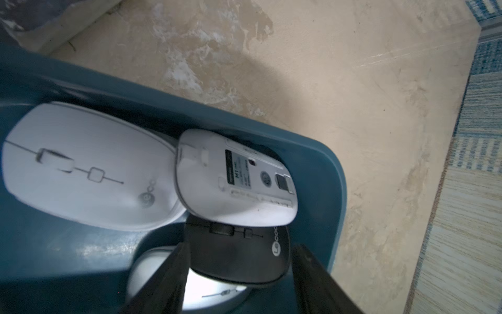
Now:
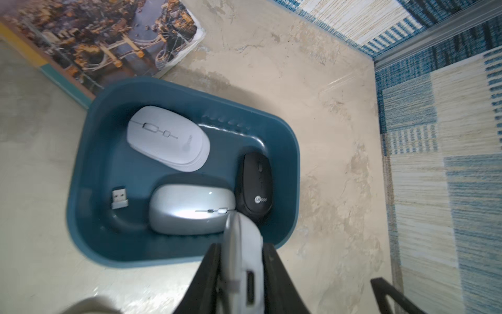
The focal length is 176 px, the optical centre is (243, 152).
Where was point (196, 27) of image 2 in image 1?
out of view
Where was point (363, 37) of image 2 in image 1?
out of view
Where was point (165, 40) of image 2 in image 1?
out of view
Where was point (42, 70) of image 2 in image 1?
out of view
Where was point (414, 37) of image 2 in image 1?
out of view
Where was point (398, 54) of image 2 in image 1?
out of view
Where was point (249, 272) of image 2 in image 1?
moved
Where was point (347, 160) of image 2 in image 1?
[405, 173]
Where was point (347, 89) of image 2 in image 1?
[437, 68]
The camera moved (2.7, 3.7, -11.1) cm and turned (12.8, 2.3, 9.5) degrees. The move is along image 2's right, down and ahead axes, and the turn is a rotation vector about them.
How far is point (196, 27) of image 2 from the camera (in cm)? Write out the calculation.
Same point in image 1: out of view, so can't triangulate
Depth by eye ≈ 24.0 cm
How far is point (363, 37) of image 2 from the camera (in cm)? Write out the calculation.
Same point in image 1: out of view, so can't triangulate
Depth by eye ≈ 45.7 cm
